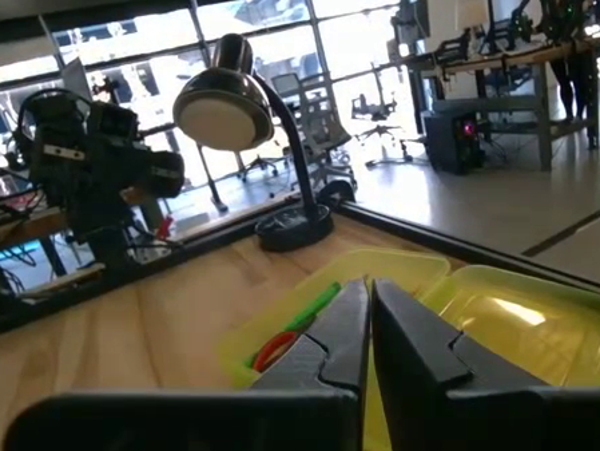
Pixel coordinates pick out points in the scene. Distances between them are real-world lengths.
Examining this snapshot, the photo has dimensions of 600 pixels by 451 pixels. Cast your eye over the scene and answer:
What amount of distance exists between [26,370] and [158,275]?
0.229m

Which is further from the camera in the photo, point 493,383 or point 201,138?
point 201,138

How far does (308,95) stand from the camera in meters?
5.084

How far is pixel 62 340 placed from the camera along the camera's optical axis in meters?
0.587

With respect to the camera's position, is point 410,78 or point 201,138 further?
point 410,78

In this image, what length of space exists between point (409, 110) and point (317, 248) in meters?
4.568

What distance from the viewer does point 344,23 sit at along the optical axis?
5073mm

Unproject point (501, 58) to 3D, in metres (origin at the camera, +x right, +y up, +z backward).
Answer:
(1.485, 1.231, -3.087)

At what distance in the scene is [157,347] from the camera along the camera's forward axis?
1.647 feet

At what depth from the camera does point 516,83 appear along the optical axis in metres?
3.423

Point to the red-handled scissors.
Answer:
(273, 351)

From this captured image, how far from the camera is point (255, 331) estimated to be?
1.465 ft

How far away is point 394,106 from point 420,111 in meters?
0.769

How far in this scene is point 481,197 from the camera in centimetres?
302.2

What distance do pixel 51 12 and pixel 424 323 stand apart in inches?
234.35

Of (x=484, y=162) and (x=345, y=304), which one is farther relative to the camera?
(x=484, y=162)

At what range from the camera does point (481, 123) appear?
11.471 feet

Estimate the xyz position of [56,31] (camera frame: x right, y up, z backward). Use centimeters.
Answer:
(-262.8, 210.5, -492.8)
